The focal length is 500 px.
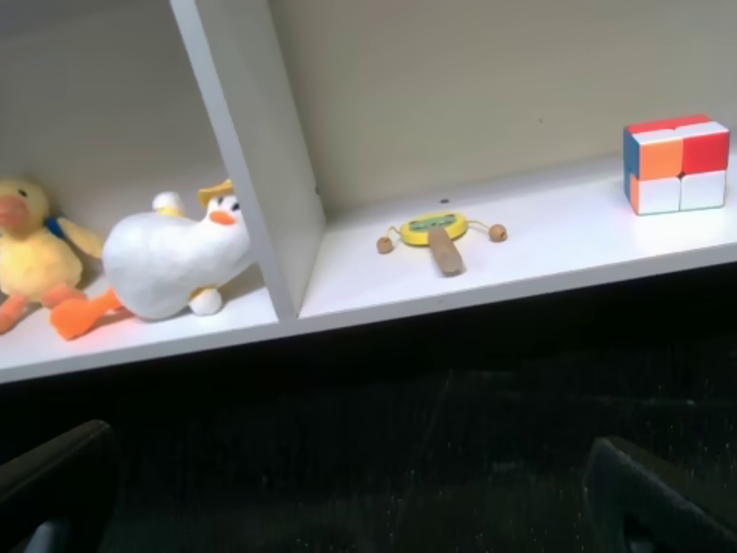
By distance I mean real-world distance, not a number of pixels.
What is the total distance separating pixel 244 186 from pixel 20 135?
268mm

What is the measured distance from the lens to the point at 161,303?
348 millimetres

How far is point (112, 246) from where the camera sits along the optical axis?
34.3 cm

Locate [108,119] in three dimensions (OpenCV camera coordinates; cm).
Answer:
(-21.6, -13.1, 41.2)

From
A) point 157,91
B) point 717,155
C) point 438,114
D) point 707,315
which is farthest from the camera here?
point 438,114

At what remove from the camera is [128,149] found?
1.392ft

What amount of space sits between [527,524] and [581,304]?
0.647 ft

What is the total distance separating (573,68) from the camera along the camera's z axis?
43.0cm

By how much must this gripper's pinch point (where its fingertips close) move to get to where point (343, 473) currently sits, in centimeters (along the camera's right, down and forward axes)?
(-1.4, 9.5, 22.0)

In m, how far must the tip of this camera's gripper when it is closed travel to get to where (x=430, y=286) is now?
0.23

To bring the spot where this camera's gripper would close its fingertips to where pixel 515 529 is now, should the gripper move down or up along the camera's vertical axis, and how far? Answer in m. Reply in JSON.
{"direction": "down", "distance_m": 0.102}

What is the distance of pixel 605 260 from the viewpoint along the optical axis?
0.31 m

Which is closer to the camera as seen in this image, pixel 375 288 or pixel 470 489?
pixel 470 489

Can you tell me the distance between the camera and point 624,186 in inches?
15.65

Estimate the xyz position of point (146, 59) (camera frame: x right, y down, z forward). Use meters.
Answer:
(-0.175, -0.171, 0.392)

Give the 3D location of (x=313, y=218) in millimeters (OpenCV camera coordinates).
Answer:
(-46, -48, 421)

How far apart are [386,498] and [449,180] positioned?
11.45 inches

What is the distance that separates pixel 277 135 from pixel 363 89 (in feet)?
0.37

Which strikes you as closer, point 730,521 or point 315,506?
point 730,521

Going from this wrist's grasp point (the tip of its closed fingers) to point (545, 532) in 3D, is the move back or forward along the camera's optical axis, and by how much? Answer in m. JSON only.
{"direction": "forward", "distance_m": 0.160}

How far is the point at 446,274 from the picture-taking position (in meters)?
0.33

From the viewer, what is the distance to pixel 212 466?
13.78 inches

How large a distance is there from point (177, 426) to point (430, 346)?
21.2cm

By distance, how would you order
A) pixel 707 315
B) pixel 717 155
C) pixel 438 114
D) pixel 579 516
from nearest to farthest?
pixel 579 516
pixel 717 155
pixel 707 315
pixel 438 114

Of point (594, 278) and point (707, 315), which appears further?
point (707, 315)

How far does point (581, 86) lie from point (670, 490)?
431mm

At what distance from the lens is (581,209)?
0.38 meters
